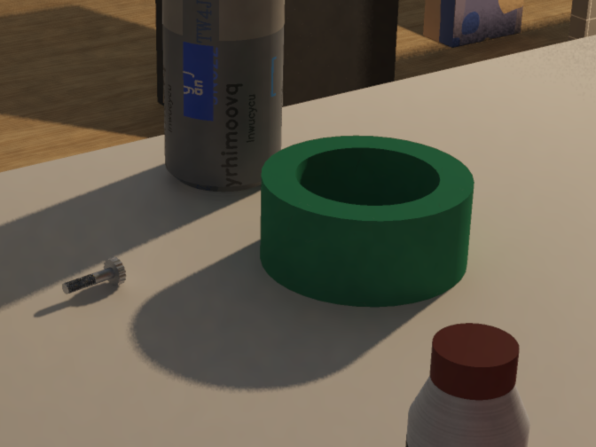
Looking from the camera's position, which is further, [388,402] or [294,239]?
[294,239]

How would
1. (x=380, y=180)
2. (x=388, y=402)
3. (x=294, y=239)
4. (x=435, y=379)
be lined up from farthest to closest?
(x=380, y=180) → (x=294, y=239) → (x=388, y=402) → (x=435, y=379)

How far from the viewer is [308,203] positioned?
0.702 m

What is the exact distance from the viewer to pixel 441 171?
743mm

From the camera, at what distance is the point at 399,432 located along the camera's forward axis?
23.85 inches

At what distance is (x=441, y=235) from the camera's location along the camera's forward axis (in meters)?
0.703

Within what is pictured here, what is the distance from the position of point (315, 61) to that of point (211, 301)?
7.503 ft

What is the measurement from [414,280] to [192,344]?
0.118m

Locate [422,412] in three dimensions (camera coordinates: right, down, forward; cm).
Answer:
(4.3, 6.6, 48.5)

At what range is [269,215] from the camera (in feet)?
2.363

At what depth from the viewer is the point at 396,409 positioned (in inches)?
24.50

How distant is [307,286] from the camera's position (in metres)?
0.712

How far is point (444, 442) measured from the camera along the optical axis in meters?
0.477

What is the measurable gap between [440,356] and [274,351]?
20.0cm

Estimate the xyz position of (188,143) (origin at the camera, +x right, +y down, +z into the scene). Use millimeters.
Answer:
(-63, -46, 815)

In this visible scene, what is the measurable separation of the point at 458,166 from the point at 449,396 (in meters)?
0.289

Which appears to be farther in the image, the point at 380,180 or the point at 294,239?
the point at 380,180
